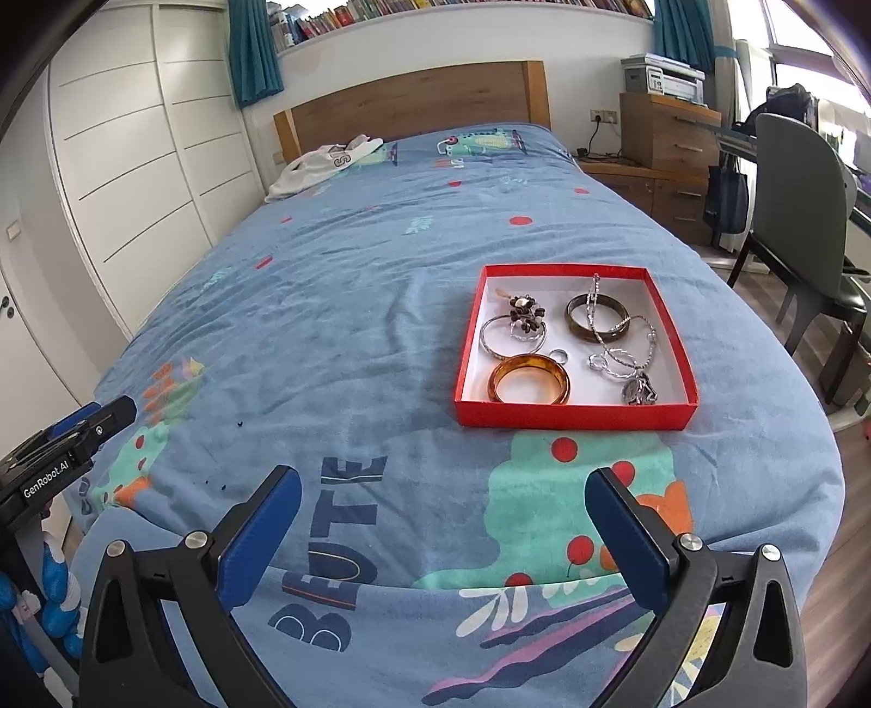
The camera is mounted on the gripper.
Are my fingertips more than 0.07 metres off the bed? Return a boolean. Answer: True
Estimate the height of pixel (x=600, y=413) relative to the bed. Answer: 0.024 metres
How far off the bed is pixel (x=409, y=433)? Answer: 0.000 metres
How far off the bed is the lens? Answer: 0.232 metres
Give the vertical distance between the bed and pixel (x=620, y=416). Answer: 0.021 metres
